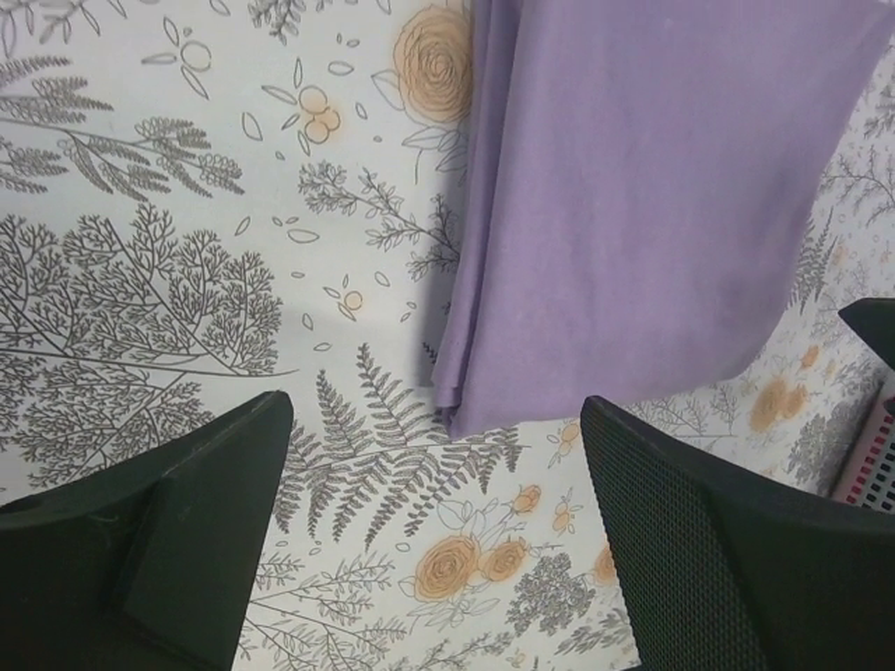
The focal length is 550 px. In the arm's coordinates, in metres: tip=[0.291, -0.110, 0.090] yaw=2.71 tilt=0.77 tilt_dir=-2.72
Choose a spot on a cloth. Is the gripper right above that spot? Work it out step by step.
Cloth: pixel (657, 136)
Going straight down, the gripper lands at: (328, 333)
Offset right in the image ≈ 0.148 m
Offset up in the image ≈ 0.074 m
Image right, in the arm's axes = (cos(yaw), sin(yaw)) = (cos(2.71), sin(2.71)) = (-0.908, 0.418)
Image up, in the arm's axes = (-sin(yaw), cos(yaw)) = (-0.418, -0.908)
Move = offset right × image right + offset up × image up = 0.148 × (-0.908, 0.418) + 0.074 × (-0.418, -0.908) = (-0.165, -0.005) m
Goal = tip + move = (0.291, -0.110) + (-0.165, -0.005) = (0.126, -0.115) m
Distance to move = √((-0.165)² + (-0.005)²) = 0.165 m
Lined up (within 0.02 m)? 0.165 ≥ 0.02, so no
